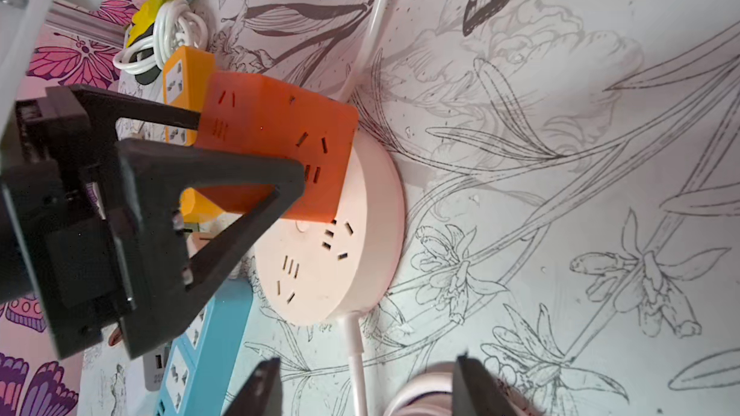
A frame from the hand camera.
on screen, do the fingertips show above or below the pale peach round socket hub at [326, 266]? Below.
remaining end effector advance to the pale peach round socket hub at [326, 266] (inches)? 4.1 inches.
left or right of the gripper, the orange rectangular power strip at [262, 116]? Left.
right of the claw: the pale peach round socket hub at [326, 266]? No.
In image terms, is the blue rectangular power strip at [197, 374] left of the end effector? Yes.
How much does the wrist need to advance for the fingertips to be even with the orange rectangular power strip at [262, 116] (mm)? 103 millimeters.
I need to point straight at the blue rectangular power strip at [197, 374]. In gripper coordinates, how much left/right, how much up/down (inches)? 5.0 inches to the left, 7.2 inches down.
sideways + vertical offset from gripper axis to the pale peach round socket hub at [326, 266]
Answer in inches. 0.9 inches to the left, 2.3 inches down.
